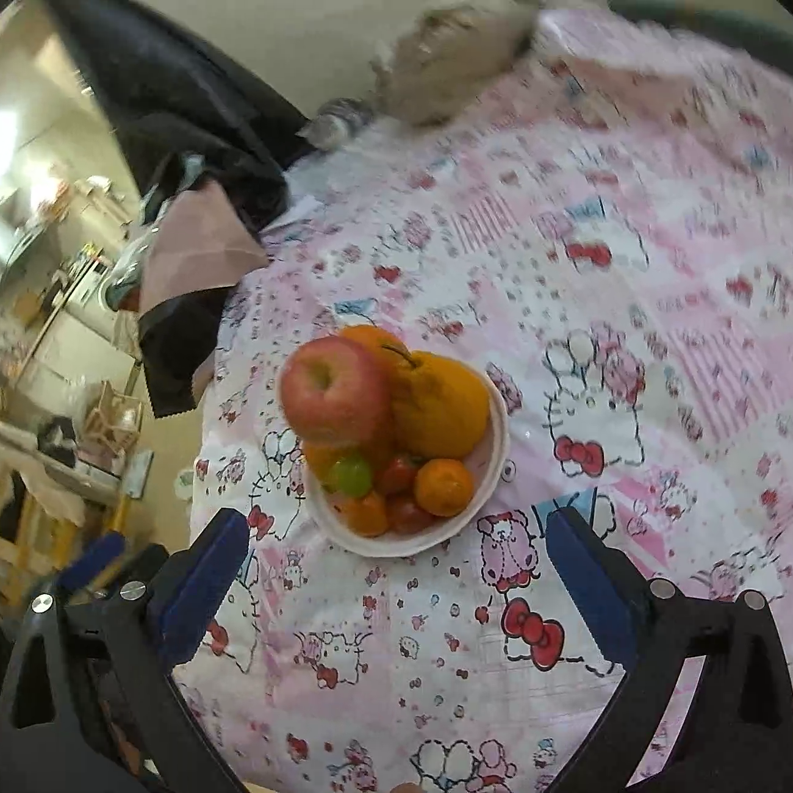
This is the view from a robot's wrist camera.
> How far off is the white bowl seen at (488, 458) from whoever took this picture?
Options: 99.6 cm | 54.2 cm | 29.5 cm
29.5 cm
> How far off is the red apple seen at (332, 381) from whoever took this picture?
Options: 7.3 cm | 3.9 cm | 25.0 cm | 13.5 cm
25.0 cm
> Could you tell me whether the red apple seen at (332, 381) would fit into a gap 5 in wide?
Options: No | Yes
Yes
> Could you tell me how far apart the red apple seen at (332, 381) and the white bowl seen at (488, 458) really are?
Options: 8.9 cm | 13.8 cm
13.8 cm
